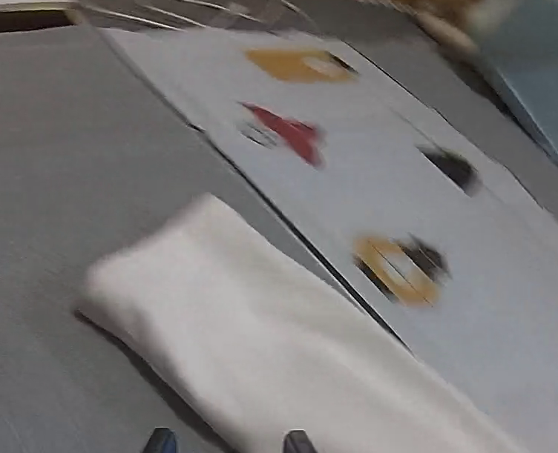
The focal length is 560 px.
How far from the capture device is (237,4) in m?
0.541

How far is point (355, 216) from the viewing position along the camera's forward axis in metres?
0.332

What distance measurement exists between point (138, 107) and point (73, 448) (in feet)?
0.745

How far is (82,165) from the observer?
0.919 ft

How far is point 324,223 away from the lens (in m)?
0.315

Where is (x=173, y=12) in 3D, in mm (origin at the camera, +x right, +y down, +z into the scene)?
(-92, -198, 473)

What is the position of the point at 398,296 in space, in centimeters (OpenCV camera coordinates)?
(6.4, 3.7, 29.3)

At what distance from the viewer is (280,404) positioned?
19.5cm

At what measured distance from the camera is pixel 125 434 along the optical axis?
182 millimetres

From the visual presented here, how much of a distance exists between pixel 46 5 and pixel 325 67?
24.8cm

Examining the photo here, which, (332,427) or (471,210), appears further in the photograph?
(471,210)

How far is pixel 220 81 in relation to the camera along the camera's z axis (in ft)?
1.306

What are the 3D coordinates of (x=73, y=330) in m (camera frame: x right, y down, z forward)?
(-0.081, 0.040, 0.207)

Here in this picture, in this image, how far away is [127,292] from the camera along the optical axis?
207mm

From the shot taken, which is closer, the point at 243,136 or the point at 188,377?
the point at 188,377

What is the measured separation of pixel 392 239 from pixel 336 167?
6.5cm

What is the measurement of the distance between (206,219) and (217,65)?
0.672ft

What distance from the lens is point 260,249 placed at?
0.246m

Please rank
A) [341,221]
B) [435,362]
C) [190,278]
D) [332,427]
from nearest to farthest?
[332,427]
[190,278]
[435,362]
[341,221]

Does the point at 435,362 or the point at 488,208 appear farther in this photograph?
the point at 488,208

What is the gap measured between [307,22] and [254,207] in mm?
345

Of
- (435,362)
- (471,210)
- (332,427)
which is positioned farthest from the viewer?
(471,210)

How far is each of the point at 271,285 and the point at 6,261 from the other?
0.115 m
